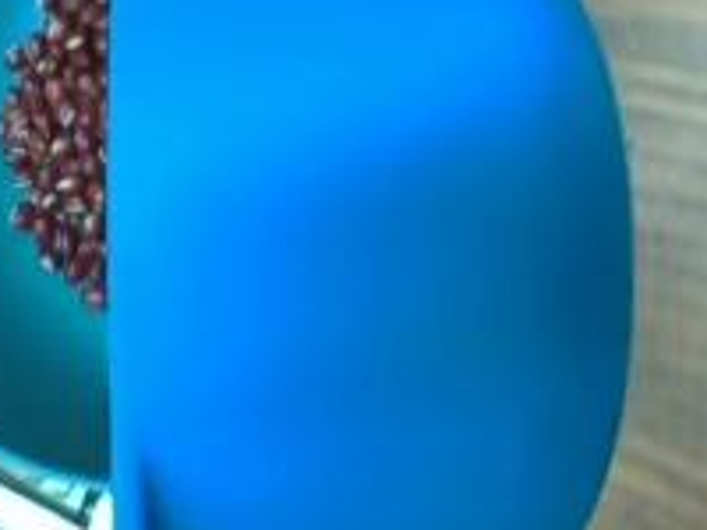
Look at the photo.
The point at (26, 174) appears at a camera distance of 11.4 in.
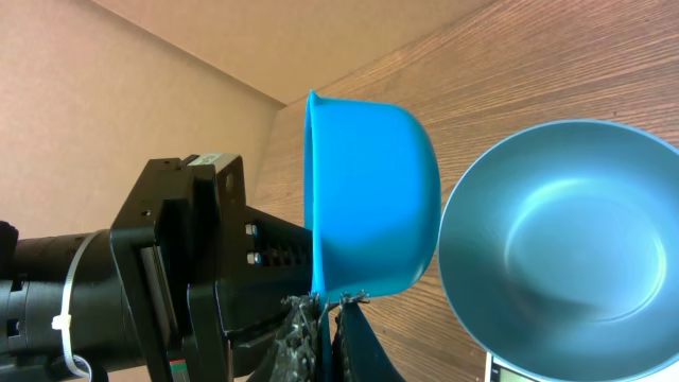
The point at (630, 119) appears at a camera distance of 11.4 in.
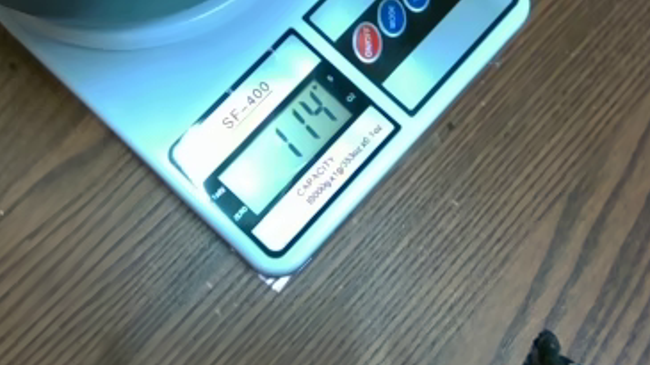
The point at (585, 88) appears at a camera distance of 9.6 in.
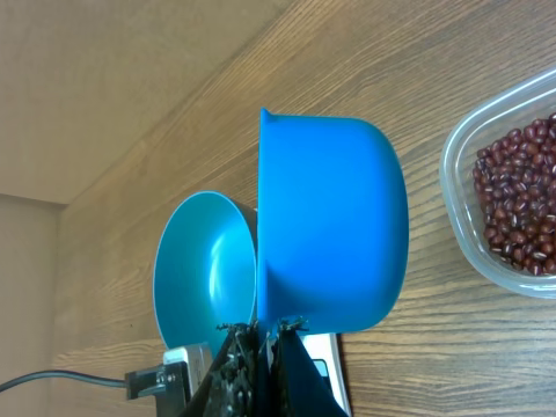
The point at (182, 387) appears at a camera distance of 10.9 in.
